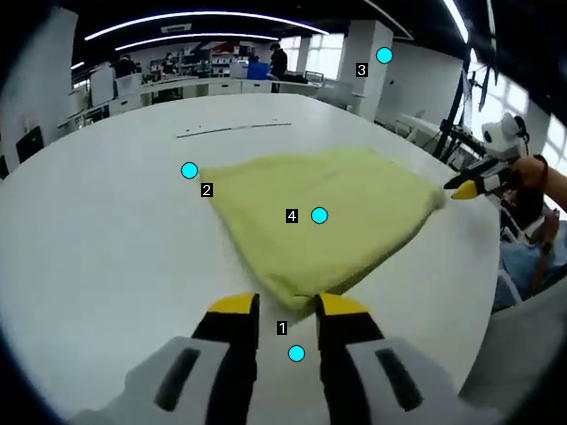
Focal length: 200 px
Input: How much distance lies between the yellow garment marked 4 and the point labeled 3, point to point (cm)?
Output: That's roughly 496.0 cm.
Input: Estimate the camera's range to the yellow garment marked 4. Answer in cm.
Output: 20.8 cm.
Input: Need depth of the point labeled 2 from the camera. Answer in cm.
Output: Close to 25.2 cm.
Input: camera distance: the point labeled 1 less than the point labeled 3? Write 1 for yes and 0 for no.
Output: 1
